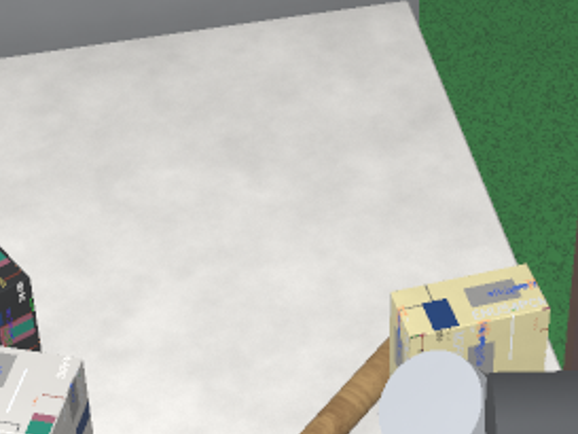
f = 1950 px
the surface at (66, 134) to the surface at (246, 189) straight line - 0.17 metres
far object the surface at (17, 354) vs the surface at (66, 134) - the surface at (66, 134)
the surface at (297, 267) depth estimate - 1.49 metres
camera-to-surface at (246, 189) distance - 1.56 metres
